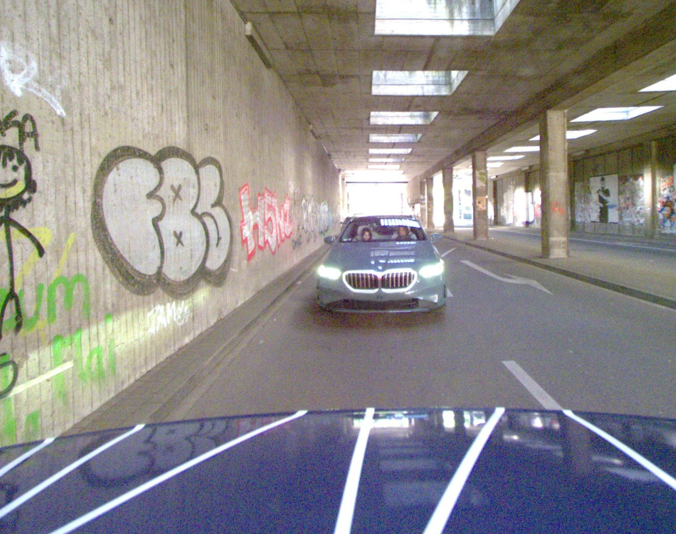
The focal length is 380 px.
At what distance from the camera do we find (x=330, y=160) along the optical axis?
22180mm

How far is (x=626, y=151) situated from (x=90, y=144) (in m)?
22.9

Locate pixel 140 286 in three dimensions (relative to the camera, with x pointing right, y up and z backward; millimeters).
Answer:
(-1822, -155, -3805)

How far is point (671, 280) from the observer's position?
7.77 m

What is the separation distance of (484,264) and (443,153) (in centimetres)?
1137

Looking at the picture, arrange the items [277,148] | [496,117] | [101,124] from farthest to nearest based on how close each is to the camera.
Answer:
1. [496,117]
2. [277,148]
3. [101,124]

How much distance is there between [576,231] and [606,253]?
1196 cm

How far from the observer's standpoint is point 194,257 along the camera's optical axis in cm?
490

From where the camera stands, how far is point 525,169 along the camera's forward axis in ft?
96.6

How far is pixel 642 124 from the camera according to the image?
13669 mm

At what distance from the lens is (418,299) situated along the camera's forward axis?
16.4ft

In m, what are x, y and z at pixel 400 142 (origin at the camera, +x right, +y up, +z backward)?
(3.06, 5.99, -17.69)

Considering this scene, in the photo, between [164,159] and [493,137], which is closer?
[164,159]

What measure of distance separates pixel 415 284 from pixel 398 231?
2.71 m

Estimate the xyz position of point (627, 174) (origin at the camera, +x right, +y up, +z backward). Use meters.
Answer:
(14.87, 4.70, -17.99)

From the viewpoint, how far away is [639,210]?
17482 mm

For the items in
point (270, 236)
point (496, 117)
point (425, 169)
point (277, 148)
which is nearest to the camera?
point (270, 236)

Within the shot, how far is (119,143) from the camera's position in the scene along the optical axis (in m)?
3.39

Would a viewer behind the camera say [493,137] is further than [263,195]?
Yes

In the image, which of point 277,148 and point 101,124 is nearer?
point 101,124

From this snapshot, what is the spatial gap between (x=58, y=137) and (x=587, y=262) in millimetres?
11409

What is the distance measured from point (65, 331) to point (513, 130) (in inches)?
506

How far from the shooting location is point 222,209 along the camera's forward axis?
5.74 metres
